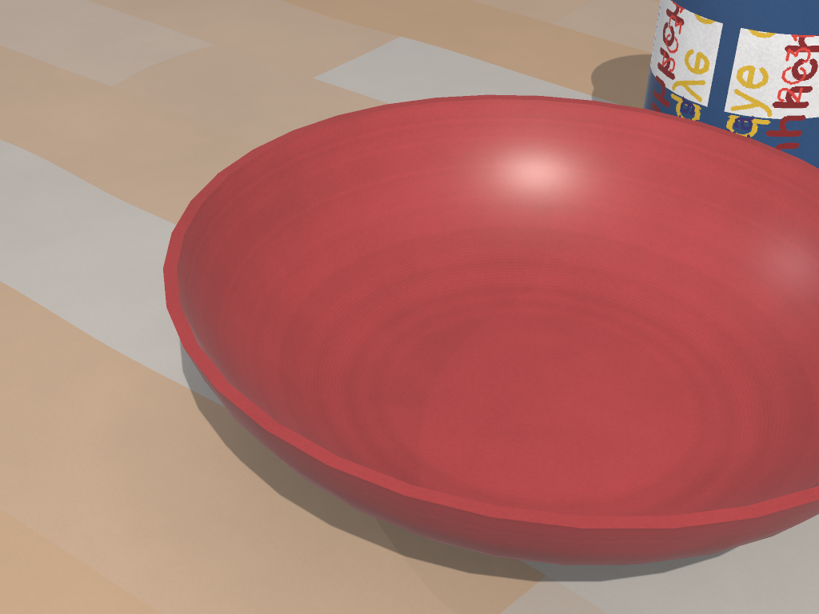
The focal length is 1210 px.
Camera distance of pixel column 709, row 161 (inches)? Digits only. 13.3
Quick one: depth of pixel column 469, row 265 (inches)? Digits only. 13.5
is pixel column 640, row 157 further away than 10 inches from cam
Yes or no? Yes.
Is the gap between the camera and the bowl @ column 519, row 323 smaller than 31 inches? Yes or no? Yes.
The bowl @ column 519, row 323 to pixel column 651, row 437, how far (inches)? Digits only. 2.1
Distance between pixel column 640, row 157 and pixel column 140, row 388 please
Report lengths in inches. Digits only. 6.0
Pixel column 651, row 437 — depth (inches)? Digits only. 11.4
